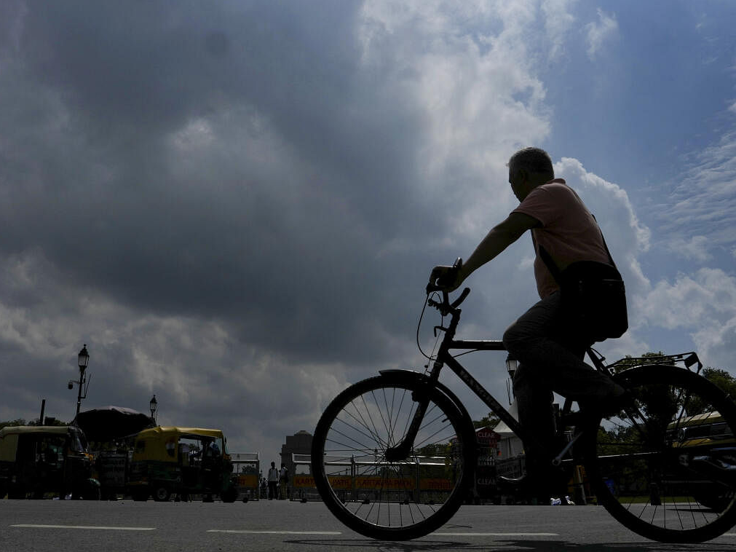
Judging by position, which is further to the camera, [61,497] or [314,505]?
[61,497]

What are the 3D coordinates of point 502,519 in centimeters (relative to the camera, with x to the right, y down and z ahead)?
(119, 215, 613)

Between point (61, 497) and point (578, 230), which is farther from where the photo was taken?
point (61, 497)

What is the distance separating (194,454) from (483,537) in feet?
74.6

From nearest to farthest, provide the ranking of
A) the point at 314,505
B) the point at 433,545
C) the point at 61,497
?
the point at 433,545 → the point at 314,505 → the point at 61,497

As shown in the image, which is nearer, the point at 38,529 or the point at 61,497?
the point at 38,529

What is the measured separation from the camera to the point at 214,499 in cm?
2701

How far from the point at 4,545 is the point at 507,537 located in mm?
2559

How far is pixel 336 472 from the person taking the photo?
392cm

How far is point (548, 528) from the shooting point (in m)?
4.66

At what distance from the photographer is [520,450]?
385cm

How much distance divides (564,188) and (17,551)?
312cm

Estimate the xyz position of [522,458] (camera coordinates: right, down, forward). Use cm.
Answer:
(83, 98, 374)

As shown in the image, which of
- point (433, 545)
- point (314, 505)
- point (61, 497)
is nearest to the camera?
point (433, 545)

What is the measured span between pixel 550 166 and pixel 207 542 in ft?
9.05

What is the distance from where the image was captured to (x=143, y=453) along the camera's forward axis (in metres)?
24.7

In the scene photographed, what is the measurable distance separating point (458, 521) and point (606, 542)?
220 cm

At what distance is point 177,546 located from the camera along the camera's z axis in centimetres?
310

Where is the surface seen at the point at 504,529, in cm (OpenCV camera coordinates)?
(91, 170, 467)

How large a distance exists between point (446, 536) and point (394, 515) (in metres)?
0.43

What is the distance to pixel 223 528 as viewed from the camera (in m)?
4.30

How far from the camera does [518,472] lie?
3778 mm

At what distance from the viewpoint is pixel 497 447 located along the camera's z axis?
4.23m
